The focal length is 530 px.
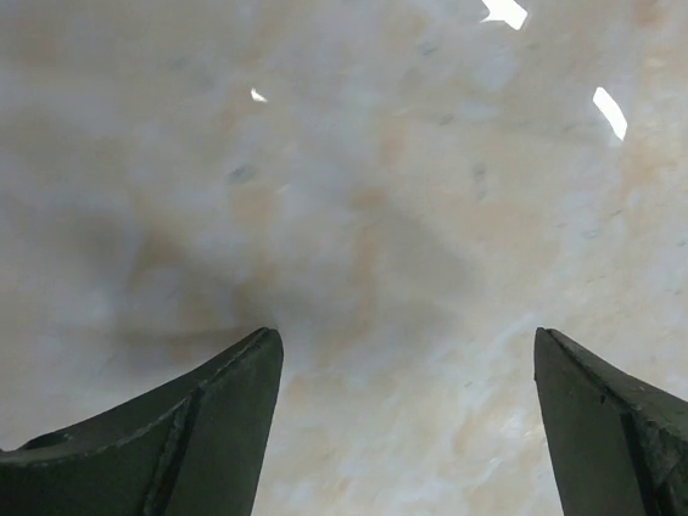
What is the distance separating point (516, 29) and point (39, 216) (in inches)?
5.21

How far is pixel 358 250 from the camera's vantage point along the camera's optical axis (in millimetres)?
157

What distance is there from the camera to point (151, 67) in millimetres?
127

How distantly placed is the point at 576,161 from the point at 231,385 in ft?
0.417

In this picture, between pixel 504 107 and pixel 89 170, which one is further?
pixel 504 107

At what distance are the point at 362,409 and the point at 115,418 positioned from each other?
103 mm

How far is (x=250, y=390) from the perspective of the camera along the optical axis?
0.122 meters

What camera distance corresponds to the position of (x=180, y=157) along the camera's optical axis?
13.5 centimetres

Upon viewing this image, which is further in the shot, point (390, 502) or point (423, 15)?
point (390, 502)

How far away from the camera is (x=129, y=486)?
71 millimetres

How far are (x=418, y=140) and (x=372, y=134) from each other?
0.046 ft

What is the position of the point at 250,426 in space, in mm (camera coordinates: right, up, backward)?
(-21, -38, -122)

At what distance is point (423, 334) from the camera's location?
0.174 meters

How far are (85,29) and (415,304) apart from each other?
0.112 meters

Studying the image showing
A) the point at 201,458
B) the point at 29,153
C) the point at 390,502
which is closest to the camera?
the point at 201,458

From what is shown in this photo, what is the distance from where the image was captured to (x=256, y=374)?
0.420 ft

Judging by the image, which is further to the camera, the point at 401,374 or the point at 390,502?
the point at 390,502

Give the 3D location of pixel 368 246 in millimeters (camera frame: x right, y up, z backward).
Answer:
(8, 3, -157)

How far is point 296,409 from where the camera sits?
0.171 m

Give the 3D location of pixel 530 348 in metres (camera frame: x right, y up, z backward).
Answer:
(0.070, -0.034, -0.189)

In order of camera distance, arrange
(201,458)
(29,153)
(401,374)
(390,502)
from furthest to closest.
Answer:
(390,502) → (401,374) → (29,153) → (201,458)

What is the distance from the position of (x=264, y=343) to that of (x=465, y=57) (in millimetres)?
94

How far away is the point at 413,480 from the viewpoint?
197mm
